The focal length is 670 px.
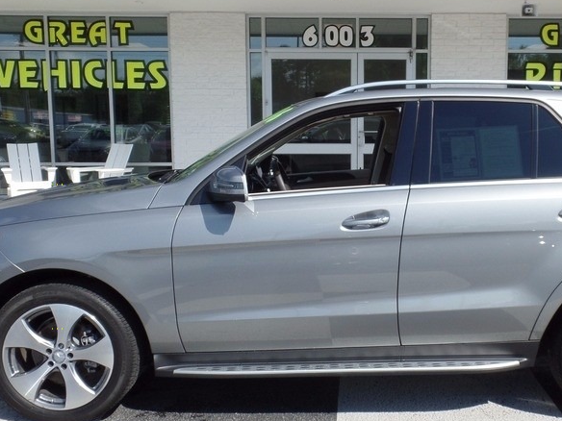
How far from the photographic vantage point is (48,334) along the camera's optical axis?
3.79 m

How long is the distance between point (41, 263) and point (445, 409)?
7.81ft

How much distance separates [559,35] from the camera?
11.6 m

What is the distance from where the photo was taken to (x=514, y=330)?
3.53 m

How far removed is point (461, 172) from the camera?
3.61 metres

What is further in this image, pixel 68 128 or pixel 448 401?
pixel 68 128

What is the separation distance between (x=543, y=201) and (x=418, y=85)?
1.06 meters

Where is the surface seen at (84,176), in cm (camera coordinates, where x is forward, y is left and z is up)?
(1194, 335, 58)

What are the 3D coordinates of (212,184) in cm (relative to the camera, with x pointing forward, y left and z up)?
(360, 36, 14)

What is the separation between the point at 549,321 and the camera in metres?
3.53

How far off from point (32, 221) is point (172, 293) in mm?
861

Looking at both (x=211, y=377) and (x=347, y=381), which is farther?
(x=347, y=381)

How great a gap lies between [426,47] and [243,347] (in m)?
9.27

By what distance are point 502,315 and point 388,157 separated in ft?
3.60

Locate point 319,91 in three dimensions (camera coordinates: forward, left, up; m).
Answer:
(11.99, -0.71, 2.13)

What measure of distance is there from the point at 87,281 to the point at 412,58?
9.17m

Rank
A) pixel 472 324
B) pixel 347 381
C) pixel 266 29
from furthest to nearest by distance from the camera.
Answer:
1. pixel 266 29
2. pixel 347 381
3. pixel 472 324

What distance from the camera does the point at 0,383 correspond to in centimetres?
381

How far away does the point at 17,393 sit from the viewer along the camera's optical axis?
380 centimetres

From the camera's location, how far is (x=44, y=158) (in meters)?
12.8

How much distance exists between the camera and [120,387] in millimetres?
3722

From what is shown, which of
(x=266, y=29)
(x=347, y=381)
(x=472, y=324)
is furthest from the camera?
(x=266, y=29)
